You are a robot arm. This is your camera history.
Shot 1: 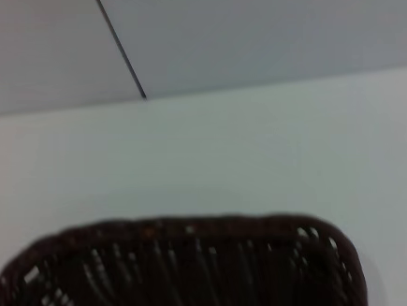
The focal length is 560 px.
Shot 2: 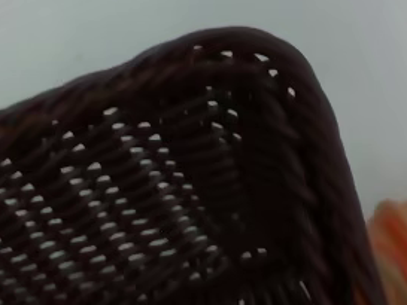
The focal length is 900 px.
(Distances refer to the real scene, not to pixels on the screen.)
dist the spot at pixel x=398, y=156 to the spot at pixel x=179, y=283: 11.4 centimeters
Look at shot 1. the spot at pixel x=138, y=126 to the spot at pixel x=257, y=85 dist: 12.9 centimeters
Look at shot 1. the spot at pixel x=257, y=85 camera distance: 58.5 centimeters
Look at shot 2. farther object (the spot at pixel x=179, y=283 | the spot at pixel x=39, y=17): the spot at pixel x=39, y=17
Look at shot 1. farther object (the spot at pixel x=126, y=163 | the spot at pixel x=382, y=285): the spot at pixel x=126, y=163
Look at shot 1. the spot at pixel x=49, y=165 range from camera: 57.4 centimeters
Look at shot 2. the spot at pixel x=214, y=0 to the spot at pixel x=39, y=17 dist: 8.5 centimeters
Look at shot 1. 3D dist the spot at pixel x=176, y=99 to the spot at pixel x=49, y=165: 14.6 centimeters
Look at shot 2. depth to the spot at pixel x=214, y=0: 44.4 centimeters
